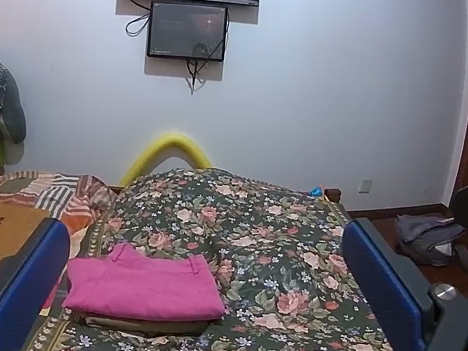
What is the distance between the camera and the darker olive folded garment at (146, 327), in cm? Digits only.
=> 45.1
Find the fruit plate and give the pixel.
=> fruit plate not visible
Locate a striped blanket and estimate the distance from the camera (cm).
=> (49, 190), 110.3 centimetres
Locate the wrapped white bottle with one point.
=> no wrapped white bottle visible
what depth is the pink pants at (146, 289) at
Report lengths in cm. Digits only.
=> 49.9
